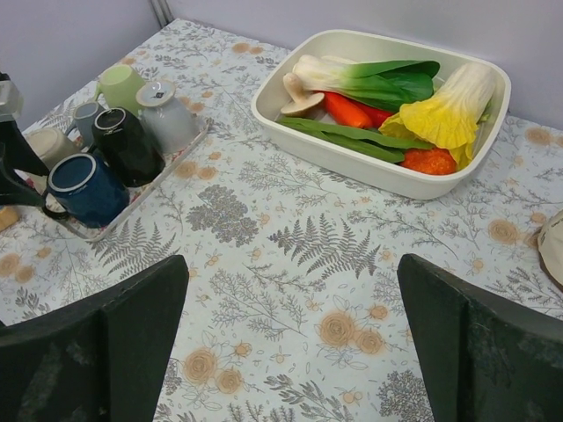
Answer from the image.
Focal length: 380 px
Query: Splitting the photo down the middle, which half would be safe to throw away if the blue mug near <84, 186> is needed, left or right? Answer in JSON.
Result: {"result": "right"}
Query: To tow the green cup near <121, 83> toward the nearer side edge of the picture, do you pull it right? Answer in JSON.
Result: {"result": "no"}
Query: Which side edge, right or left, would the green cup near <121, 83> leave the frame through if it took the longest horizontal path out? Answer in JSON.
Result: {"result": "right"}
